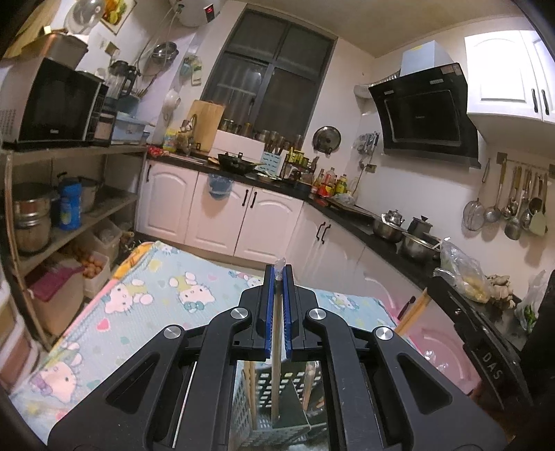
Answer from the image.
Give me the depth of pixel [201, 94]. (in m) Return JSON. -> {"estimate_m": 1.712}
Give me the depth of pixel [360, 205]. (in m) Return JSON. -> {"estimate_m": 1.822}
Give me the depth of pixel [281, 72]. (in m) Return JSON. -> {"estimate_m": 1.900}
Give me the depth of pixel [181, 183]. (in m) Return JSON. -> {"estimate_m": 1.410}
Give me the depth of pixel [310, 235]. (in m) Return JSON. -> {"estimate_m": 1.428}
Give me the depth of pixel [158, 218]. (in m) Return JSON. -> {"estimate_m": 1.453}
